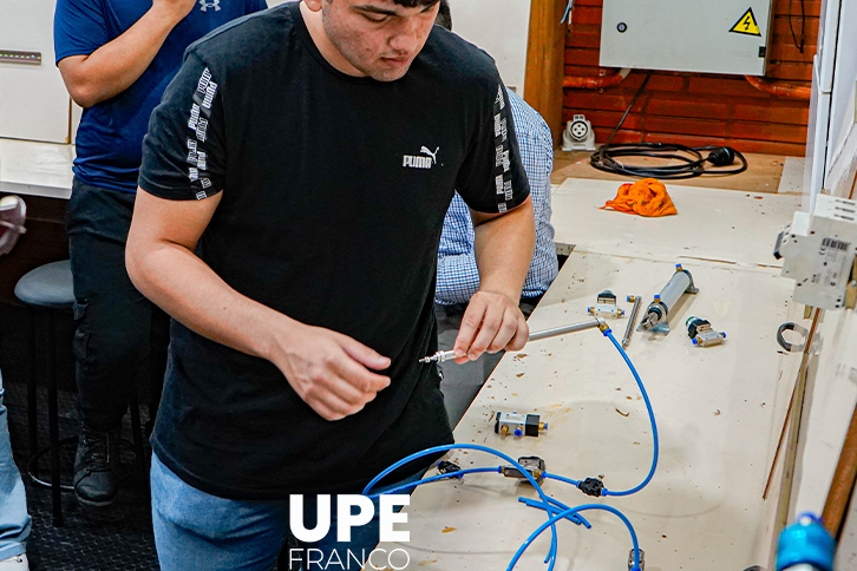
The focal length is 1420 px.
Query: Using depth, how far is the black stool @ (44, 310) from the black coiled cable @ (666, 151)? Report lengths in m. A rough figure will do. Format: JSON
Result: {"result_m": 1.8}
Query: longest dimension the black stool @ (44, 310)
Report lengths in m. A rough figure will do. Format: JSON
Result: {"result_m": 0.5}
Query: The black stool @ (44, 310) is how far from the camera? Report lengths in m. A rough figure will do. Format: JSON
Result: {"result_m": 3.2}
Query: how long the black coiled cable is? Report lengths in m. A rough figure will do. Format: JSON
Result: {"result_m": 0.4}
